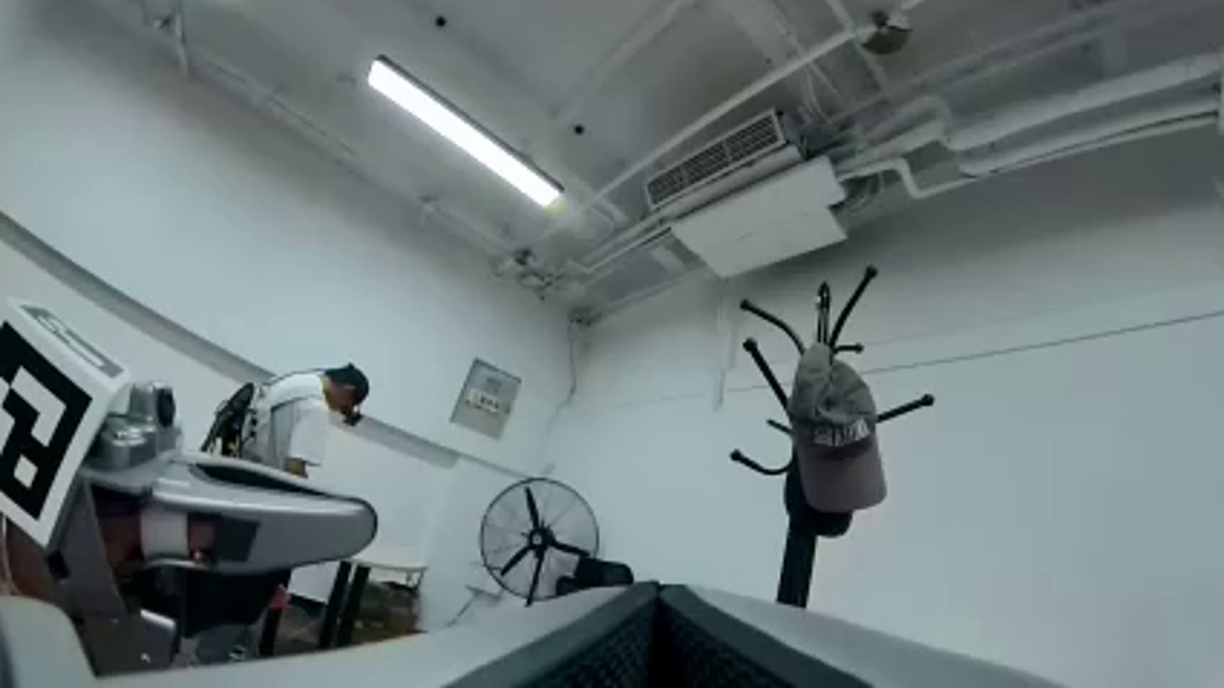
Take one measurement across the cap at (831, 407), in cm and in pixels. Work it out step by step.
Physical size ≈ 24.6 cm
Edges: (824, 345), (845, 511)
Size in the image = √((845 − 824)² + (511 − 345)²) = 167 px
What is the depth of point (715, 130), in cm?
212.0
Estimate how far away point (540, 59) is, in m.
2.048
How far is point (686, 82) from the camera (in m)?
2.055
